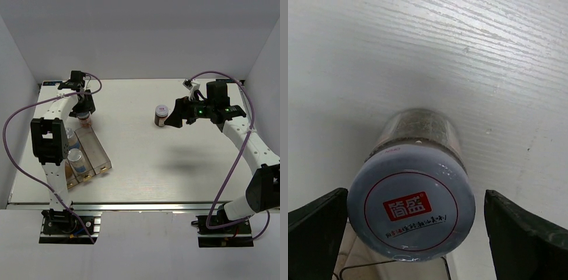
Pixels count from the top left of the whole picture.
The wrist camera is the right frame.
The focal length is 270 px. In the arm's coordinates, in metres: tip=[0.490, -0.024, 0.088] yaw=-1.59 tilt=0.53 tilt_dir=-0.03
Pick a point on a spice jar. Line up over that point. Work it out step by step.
Spice jar: at (419, 132)
Spot straight below the gripper: (415, 195)
Error right in the image: about 0.003 m
Error up in the image: about 0.036 m
Image right, in the arm's axes = (cos(yaw), sin(yaw)) = (cos(-1.59), sin(-1.59)) = (-0.019, -1.000)
Image up, in the arm's axes = (-sin(yaw), cos(yaw)) = (1.000, -0.019)
Move = error right * image right + error up * image up = 0.003 * (-0.019, -1.000) + 0.036 * (1.000, -0.019) = (0.036, -0.004) m
New position = tip + move = (0.490, -0.024) + (0.036, -0.004) = (0.526, -0.028) m
Length of the move = sqrt(0.036^2 + (-0.004)^2) = 0.036 m
Lined up to begin with (within 0.02 m)? 0.036 >= 0.02, so no
